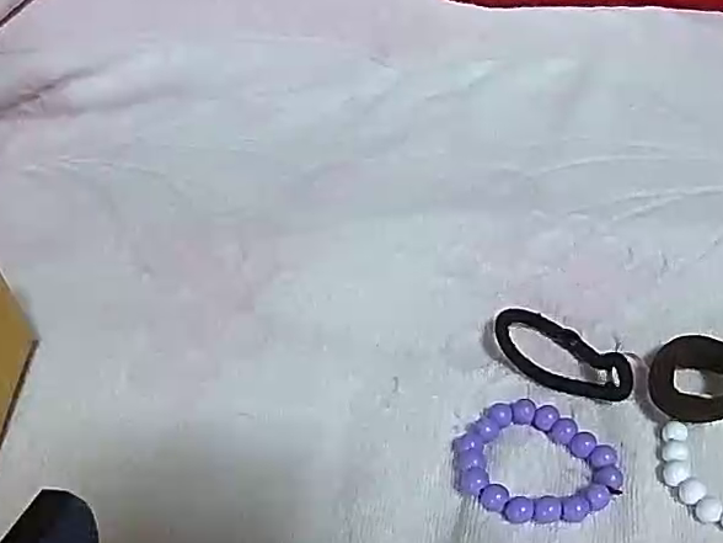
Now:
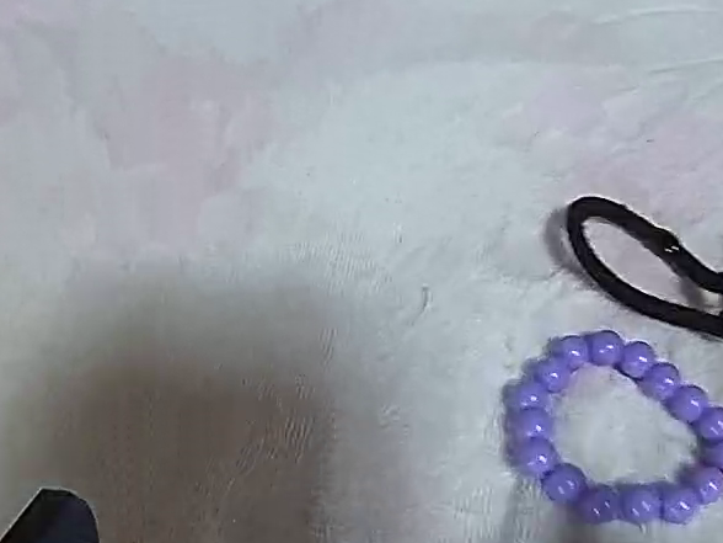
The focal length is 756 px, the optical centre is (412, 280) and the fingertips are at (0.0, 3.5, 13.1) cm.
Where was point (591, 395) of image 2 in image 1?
[515, 443]
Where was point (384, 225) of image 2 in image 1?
[366, 336]
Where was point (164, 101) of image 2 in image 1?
[192, 244]
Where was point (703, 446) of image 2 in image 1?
[594, 472]
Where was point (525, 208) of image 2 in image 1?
[468, 321]
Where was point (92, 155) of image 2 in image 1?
[138, 283]
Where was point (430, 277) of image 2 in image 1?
[400, 371]
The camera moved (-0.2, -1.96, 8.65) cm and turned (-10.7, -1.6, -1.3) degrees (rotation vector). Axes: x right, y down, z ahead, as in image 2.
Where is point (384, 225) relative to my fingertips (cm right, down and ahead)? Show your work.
Match in image 1: (366, 336)
Lens distortion: small
Without the rotation = (366, 336) rotated by (10.7, 1.6, 1.3) degrees = (387, 194)
Parallax in y = 194 - 225 = -31 px
Pixels from centre = 194 - 280 = -86 px
Depth = (focal length × move down - pixels from centre × move ahead) / parallax = (756 × (-1.96) - (-86) × 8.65) / (-31) = (-1481.76 - (-743.9)) / (-31) = -737.86 / (-31) = 23.8 cm
Right of the camera = (x - centre x) × depth / focal length = (384 - 412) × 23.8 / 756 = -0.9 cm
Down from the camera = (y - centre y) × depth / focal length = (225 - 280) × 23.8 / 756 = -1.7 cm
From the fingertips = (right, down, depth) - fingertips = (-0.9, -1.7, 23.8) - (0.0, 3.5, 13.1) = (-0.9, -5.2, 10.7) cm
Would closing now pinch that exact spot? no
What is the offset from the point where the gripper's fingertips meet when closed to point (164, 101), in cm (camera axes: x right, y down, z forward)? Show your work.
Match in image 1: (192, 244)
Lens distortion: too large to triangulate
Estimated depth ≈ 28.8 cm
Right of the camera ≈ -10.0 cm
Down from the camera ≈ -7.2 cm
From the fingertips = (right, down, depth) - fingertips = (-10.0, -7.2, 28.8) - (0.0, 3.5, 13.1) = (-10.0, -10.7, 15.7) cm
Would closing now pinch that exact spot? no
